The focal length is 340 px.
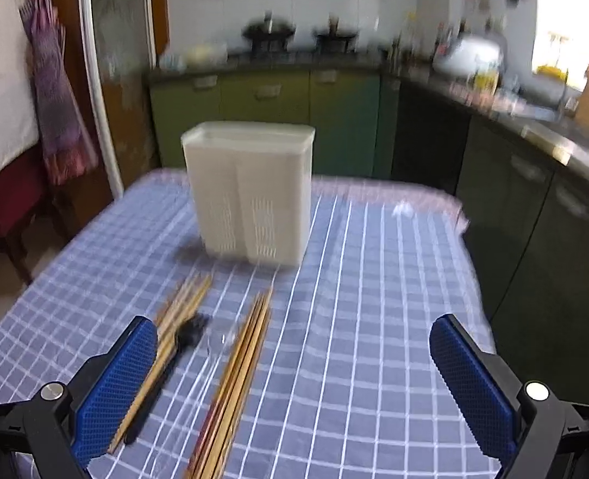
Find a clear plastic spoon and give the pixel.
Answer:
(205,376)

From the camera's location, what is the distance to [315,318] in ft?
1.16

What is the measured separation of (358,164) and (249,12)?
123.4 centimetres

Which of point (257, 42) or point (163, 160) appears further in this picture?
point (163, 160)

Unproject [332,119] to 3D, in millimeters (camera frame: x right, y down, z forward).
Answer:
(213, -670, 1784)

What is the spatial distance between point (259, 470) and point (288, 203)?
26.3cm

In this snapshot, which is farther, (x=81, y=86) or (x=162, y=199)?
(x=81, y=86)

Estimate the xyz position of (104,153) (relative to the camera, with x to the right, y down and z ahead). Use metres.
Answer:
(-0.777, -0.347, 1.182)

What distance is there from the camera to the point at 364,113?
177.6 cm

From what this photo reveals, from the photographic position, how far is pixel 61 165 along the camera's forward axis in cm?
116.5

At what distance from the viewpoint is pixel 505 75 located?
1.27 meters

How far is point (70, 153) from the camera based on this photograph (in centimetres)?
115.1

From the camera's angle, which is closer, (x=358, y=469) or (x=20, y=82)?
(x=358, y=469)

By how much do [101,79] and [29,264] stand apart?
1.15 meters

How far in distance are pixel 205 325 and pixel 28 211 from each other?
1.38 meters

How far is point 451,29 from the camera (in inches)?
60.64

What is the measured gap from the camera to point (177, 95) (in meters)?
1.61

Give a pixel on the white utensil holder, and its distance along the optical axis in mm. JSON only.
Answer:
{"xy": [251, 197], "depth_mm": 366}

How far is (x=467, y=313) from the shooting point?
1.136 feet
